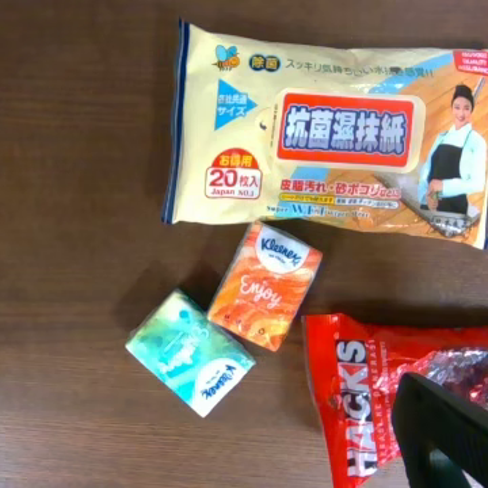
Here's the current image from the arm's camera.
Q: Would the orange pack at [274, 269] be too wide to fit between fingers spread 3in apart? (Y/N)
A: N.
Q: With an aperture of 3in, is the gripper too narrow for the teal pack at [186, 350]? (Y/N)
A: N.
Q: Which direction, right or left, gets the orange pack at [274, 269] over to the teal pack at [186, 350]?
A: Left.
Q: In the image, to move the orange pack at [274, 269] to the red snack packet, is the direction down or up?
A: Down.
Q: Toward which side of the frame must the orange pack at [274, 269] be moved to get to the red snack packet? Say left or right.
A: Right.
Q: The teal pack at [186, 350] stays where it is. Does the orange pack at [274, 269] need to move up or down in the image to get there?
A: Down.
